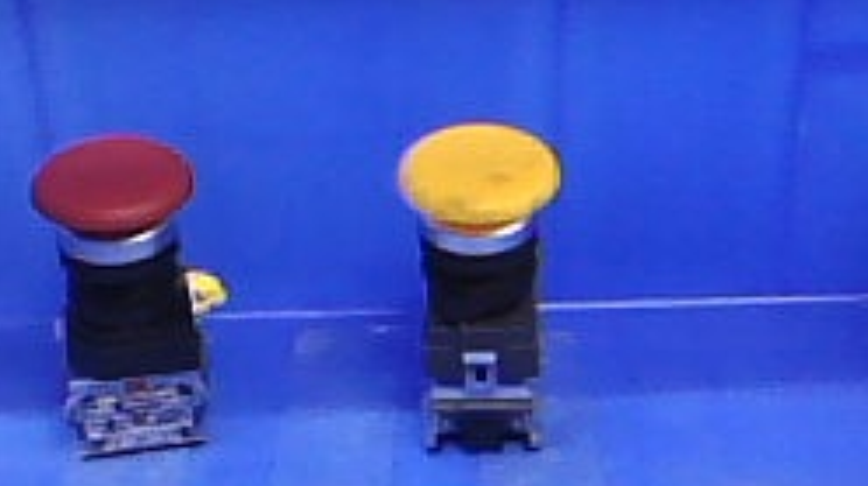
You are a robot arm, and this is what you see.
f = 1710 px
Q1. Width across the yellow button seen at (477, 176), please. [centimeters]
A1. 3.7 cm wide.

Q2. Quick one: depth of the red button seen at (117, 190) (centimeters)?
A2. About 39.7 cm from the camera.

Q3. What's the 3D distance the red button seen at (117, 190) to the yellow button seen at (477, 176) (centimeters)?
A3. Estimated: 8.4 cm.

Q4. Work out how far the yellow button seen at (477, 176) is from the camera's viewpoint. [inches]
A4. Roughly 15.5 in.

